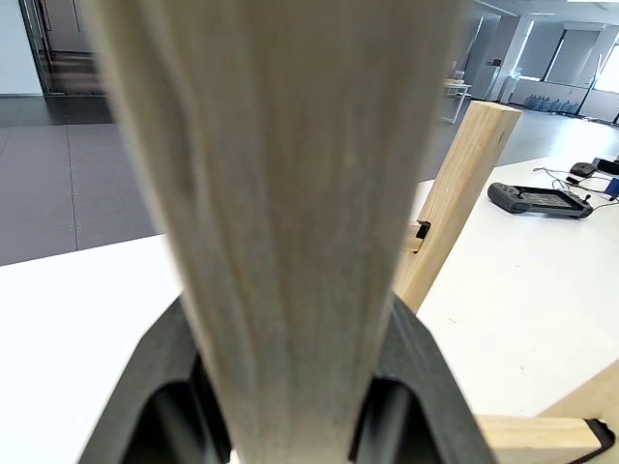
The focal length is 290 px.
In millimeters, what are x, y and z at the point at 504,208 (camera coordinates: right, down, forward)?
(438, -75, 644)

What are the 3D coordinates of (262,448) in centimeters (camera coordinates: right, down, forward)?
(-0.9, 4.6, 6.6)

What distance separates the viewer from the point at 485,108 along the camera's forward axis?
0.443ft

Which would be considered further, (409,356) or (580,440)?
(580,440)

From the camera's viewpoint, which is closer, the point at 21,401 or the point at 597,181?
the point at 21,401

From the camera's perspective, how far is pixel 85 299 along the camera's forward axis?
0.316m

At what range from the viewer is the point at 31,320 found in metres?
0.284

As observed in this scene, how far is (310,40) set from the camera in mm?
40

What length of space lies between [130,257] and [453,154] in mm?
384

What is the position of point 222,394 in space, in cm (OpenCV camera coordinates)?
(-1.7, 3.1, 6.0)

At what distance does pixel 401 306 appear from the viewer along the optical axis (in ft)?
0.243

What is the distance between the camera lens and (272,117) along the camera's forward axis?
4.4 centimetres

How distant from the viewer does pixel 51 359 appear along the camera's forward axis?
0.838ft

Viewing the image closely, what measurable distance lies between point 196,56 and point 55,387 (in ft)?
1.003

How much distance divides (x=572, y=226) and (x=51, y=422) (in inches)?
34.69

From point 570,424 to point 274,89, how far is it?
197 mm

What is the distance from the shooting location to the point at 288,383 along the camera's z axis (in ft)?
0.192

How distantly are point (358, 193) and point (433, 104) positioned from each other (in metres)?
0.017

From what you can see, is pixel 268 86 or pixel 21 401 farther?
pixel 21 401

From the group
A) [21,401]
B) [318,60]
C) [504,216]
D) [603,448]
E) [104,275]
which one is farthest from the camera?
[504,216]

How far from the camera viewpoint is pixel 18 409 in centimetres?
21.8

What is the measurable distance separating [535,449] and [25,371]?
13.94 inches

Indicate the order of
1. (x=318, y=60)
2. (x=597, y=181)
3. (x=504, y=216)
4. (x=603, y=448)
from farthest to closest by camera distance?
(x=597, y=181), (x=504, y=216), (x=603, y=448), (x=318, y=60)
